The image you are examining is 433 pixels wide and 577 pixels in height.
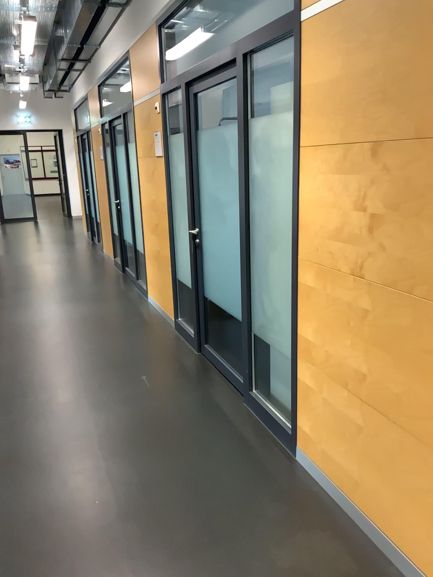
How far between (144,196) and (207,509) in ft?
10.6

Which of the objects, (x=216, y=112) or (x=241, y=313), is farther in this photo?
(x=216, y=112)

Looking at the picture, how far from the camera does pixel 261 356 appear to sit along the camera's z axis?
2.88 metres

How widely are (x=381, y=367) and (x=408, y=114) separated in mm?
891

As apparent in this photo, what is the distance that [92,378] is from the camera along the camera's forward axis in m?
3.46

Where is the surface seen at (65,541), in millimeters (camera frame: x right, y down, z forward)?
(-628, 1083, 2006)

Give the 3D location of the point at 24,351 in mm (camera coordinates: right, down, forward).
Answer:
(-1593, 580, 4004)

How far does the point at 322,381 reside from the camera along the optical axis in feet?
7.22

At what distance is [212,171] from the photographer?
4.53 m

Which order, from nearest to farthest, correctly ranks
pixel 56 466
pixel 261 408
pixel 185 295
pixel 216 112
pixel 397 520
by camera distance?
pixel 397 520 → pixel 56 466 → pixel 261 408 → pixel 185 295 → pixel 216 112

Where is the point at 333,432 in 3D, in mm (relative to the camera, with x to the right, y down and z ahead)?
(531, 677, 2154)

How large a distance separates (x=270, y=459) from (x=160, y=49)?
3.35m

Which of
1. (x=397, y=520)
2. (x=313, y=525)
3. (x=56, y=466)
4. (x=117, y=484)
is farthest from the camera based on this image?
(x=56, y=466)

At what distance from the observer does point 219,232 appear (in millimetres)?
4406

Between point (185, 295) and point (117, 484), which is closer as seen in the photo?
point (117, 484)

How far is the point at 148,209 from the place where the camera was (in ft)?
15.3

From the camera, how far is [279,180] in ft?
9.20

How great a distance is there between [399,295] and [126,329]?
3.15 metres

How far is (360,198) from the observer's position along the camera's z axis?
5.83ft

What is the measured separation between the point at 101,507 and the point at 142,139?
133 inches

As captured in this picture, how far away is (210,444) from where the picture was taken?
265 centimetres

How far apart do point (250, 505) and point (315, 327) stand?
0.86 m

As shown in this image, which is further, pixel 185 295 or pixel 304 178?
pixel 185 295
